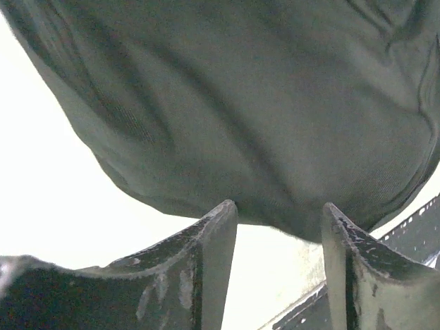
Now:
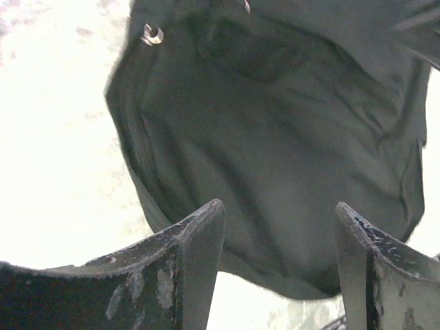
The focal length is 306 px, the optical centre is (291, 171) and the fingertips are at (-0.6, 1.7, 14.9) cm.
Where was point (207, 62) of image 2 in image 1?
out of view
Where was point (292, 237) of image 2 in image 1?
[300, 165]
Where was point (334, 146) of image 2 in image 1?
[335, 52]
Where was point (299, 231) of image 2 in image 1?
[306, 157]
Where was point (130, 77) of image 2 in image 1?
out of view
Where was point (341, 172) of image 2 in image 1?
[347, 84]
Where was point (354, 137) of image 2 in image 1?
[358, 39]
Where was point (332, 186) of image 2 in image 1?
[337, 101]
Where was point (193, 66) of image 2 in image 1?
out of view
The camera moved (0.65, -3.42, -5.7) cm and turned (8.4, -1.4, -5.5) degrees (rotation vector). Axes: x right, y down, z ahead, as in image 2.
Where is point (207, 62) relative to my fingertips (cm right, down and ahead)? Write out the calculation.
Match in image 1: out of view, so can't triangulate
Depth by eye ≈ 26.2 cm
Right of the camera = (x − centre x) × depth / focal length = (207 − 291) × 26.2 / 306 = -7.2 cm
Down from the camera = (y − centre y) × depth / focal length = (62 − 171) × 26.2 / 306 = -9.3 cm
Offset = (right, down, depth) − fingertips = (-7.2, -9.3, 26.2) − (-0.6, 1.7, 14.9) = (-6.6, -11.0, 11.3) cm
If I closed now, would that point be between the fingertips? no
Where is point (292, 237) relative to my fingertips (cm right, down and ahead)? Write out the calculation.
Match in image 1: (300, 165)
Lens distortion: small
Without the rotation = (300, 165) rotated by (-8.4, 1.4, 5.5) degrees = (306, 211)
Parallax in y = 211 − 237 = -26 px
Pixels from centre = 211 − 171 = 40 px
Depth = (focal length × move down − pixels from centre × move ahead) / parallax = (306 × (-3.42) − 40 × (-5.7)) / (-26) = (-1046.52 − (-228)) / (-26) = -818.52 / (-26) = 31.5 cm
Right of the camera = (x − centre x) × depth / focal length = (292 − 291) × 31.5 / 306 = 0.1 cm
Down from the camera = (y − centre y) × depth / focal length = (237 − 171) × 31.5 / 306 = 6.8 cm
Offset = (right, down, depth) − fingertips = (0.1, 6.8, 31.5) − (-0.6, 1.7, 14.9) = (0.7, 5.1, 16.6) cm
If I closed now, would that point be between the fingertips? no
